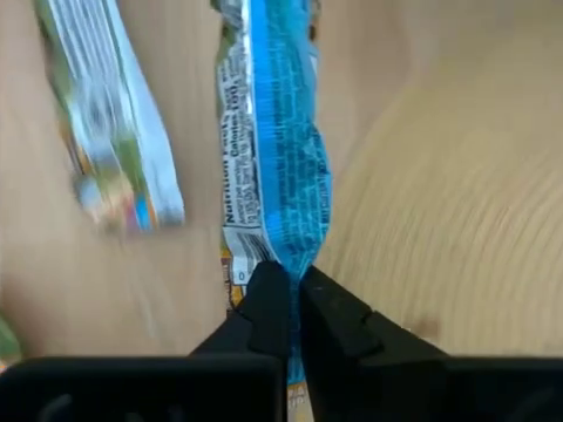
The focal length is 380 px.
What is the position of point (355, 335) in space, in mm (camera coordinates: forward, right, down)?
(66, 13, 21)

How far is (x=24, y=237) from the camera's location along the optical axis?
0.153 m

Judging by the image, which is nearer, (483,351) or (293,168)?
(293,168)

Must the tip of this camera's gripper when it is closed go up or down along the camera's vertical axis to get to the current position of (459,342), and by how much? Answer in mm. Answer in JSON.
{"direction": "down", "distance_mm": 31}

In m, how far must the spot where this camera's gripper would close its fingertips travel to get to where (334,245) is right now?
0.048

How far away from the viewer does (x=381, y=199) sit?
0.517ft

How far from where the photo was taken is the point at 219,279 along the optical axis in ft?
0.499

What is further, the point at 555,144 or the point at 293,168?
the point at 555,144

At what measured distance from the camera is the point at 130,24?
6.75 inches

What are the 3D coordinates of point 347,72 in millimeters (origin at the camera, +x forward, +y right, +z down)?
(170, 29, -61)

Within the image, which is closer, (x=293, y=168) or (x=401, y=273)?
(x=293, y=168)

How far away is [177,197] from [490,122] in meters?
0.133

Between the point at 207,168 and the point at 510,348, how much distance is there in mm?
138

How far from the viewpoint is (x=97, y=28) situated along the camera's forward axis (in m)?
0.152

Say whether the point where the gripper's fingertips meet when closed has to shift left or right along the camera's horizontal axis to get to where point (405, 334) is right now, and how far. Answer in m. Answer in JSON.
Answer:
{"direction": "right", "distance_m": 0.019}

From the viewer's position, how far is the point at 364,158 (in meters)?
0.161

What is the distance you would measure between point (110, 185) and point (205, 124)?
0.047m

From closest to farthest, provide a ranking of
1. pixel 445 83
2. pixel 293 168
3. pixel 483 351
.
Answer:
pixel 293 168 → pixel 483 351 → pixel 445 83

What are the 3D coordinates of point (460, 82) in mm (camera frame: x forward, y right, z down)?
(168, 76, -55)

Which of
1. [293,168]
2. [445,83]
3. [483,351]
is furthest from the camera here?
[445,83]

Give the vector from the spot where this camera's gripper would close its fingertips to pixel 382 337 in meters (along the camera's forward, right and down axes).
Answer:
(-0.044, 0.015, 0.002)

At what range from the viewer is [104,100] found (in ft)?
0.489

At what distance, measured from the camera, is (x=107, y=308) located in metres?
0.148

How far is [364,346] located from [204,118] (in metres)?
0.128

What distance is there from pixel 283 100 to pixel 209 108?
0.237ft

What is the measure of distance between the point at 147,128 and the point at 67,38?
0.175ft

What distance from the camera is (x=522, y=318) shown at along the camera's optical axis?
0.151 meters
